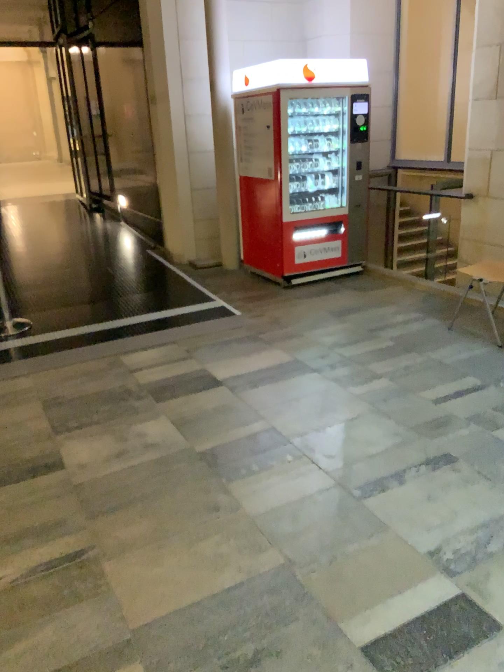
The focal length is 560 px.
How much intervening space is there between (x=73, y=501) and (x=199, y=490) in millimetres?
560

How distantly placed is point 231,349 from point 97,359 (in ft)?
3.20

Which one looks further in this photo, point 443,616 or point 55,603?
point 55,603

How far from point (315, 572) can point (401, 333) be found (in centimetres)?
250

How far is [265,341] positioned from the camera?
4223 mm

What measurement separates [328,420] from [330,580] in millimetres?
1154

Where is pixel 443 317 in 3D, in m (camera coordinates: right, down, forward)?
(1.52, -0.09, 4.43)

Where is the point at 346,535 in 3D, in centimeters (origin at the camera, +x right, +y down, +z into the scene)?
(38, 81, 220)

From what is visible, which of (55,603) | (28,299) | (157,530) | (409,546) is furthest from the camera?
(28,299)

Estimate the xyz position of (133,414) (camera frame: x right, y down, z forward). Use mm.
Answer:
(-679, 500, 3256)

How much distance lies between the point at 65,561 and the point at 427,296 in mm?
3781

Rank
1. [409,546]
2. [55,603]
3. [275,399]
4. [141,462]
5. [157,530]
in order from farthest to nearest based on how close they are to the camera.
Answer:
1. [275,399]
2. [141,462]
3. [157,530]
4. [409,546]
5. [55,603]

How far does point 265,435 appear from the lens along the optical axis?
296 cm

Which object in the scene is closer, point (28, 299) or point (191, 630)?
point (191, 630)

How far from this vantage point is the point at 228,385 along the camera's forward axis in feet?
11.6

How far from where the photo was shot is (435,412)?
3.09 m

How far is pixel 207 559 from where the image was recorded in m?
2.12

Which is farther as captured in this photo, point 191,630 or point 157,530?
point 157,530

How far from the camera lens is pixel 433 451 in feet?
8.95

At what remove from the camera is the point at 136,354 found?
4.12 meters

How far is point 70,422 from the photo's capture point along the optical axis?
319 centimetres

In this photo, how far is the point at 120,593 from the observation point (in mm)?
1987

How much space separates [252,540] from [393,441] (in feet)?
3.25
